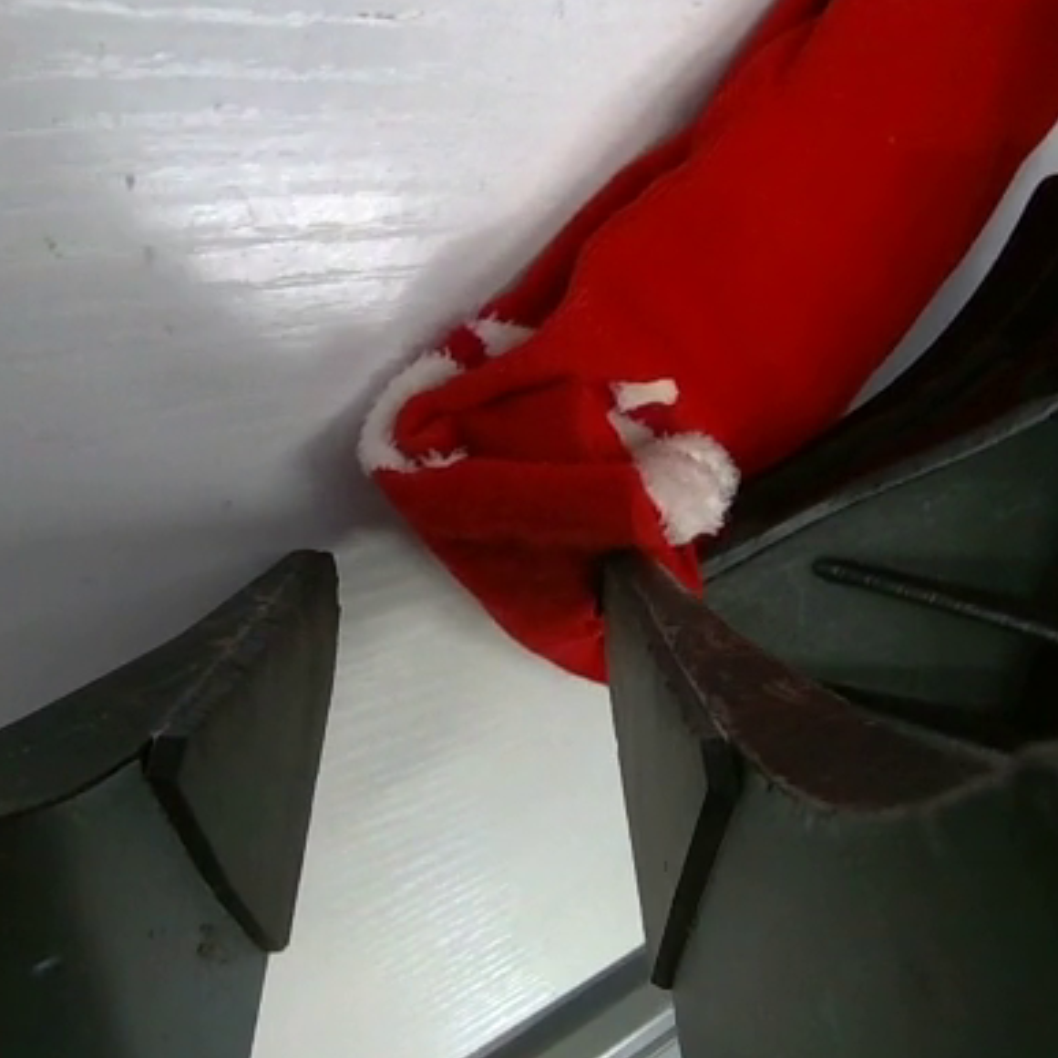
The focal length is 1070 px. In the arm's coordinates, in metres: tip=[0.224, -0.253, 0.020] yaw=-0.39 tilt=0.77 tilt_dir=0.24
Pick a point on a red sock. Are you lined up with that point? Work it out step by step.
Red sock: pixel (709, 313)
Spot straight below the gripper: (438, 546)
Offset right in the picture ≈ 0.049 m
Offset up in the picture ≈ 0.026 m
Picture right, in the arm's axes = (cos(yaw), sin(yaw)) = (cos(-0.39), sin(-0.39)) = (0.925, -0.380)
Picture up, in the arm's axes = (-sin(yaw), cos(yaw)) = (0.380, 0.925)
Move = offset right × picture right + offset up × picture up = 0.049 × (0.925, -0.380) + 0.026 × (0.380, 0.925) = (0.055, 0.005) m
Goal = tip + move = (0.224, -0.253) + (0.055, 0.005) = (0.279, -0.248) m
Length of the move = √(0.055² + 0.005²) = 0.055 m
Lined up (within 0.02 m)? 0.055 ≥ 0.02, so no
